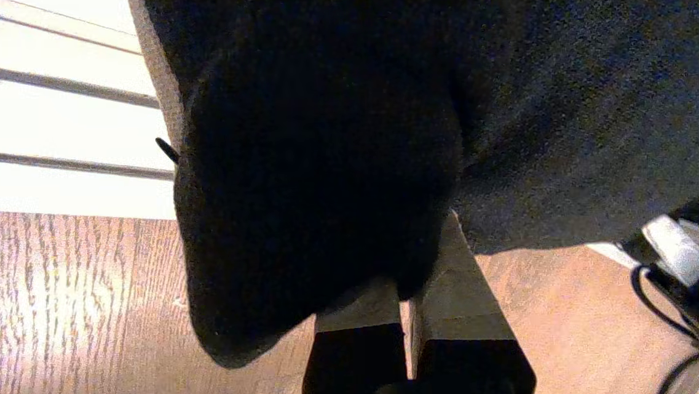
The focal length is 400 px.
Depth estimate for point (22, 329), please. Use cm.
Around 32.9 cm.

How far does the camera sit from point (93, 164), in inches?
Point (93, 164) sits about 8.6 in away.

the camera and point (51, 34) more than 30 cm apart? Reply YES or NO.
NO

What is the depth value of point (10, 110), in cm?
Its depth is about 19.6 cm.

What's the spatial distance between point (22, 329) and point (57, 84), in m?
0.242 m or so.

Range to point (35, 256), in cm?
Point (35, 256) sits about 31.0 cm away.

